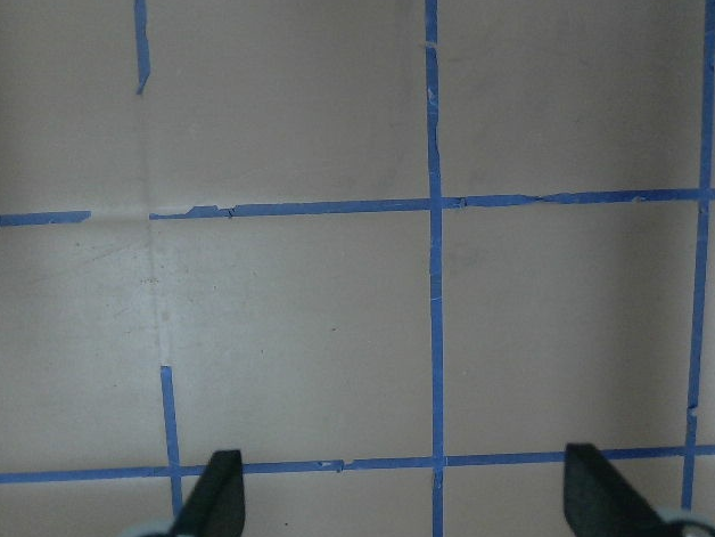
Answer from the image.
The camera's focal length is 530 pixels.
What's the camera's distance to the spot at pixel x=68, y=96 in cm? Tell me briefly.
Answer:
Roughly 45.0 centimeters from the viewpoint.
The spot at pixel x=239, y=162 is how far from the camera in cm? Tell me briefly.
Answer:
Around 45.8 centimeters.
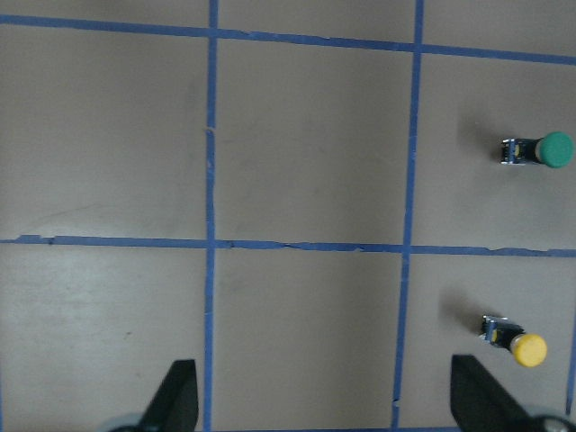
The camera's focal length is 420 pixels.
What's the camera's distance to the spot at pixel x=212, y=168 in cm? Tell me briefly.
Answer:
Roughly 48.3 centimeters from the viewpoint.
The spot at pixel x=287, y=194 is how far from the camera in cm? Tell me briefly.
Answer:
Around 49.4 centimeters.
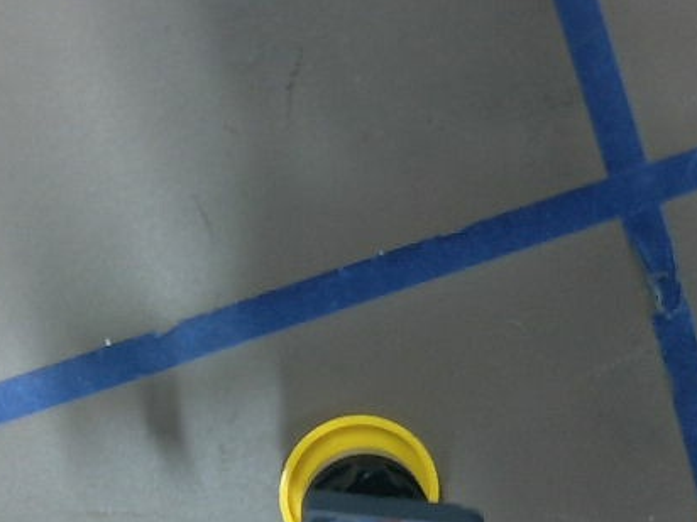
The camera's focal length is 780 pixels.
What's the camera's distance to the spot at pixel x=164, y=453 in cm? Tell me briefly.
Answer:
Roughly 19.1 centimeters from the viewpoint.
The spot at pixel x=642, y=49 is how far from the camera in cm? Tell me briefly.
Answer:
Around 19.2 centimeters.
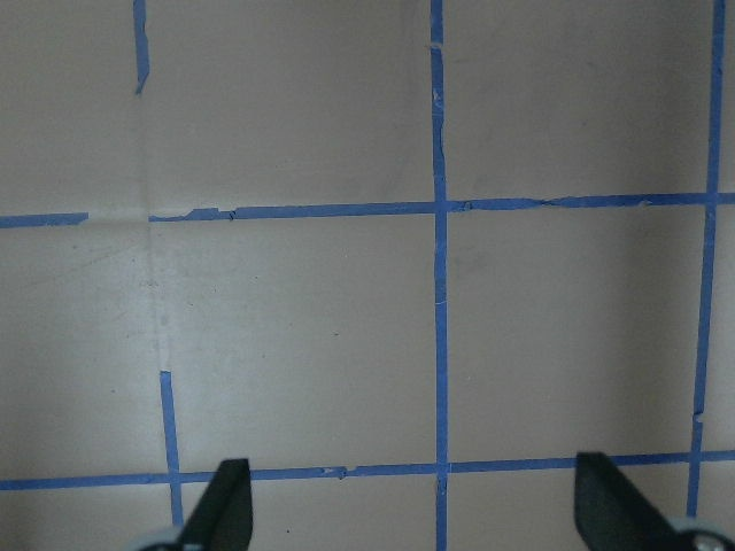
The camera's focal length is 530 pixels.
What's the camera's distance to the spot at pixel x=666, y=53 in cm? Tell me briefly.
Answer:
Roughly 44.5 centimeters from the viewpoint.
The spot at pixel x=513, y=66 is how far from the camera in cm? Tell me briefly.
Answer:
Around 44.5 centimeters.
